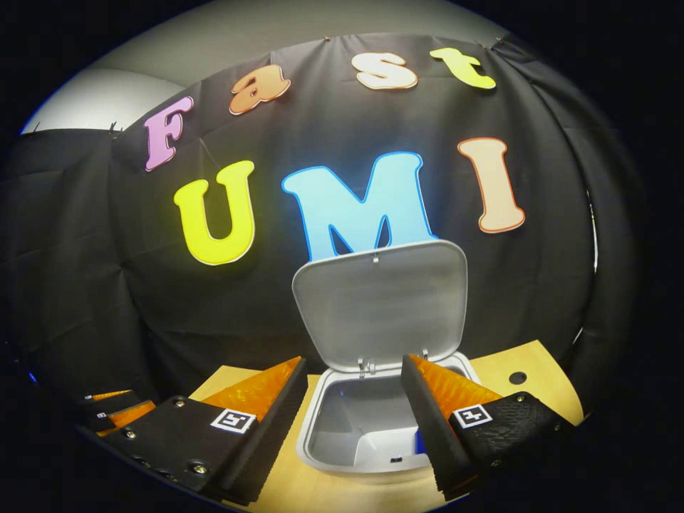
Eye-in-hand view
Let me know whether pixel (278, 320) is farther from the camera than 100 centimetres. Yes or no?
No.
Give me the range from the camera to pixel (279, 388). Reply in plain English.
The camera is 9.9 centimetres from pixel (279, 388).
Given pixel (186, 369) and pixel (239, 191), return the one closer to the camera. Reply in plain English.
The closer one is pixel (239, 191).
What's the distance to pixel (525, 375) from the camera position? Reply in plain English.
Somewhere near 38.8 centimetres.
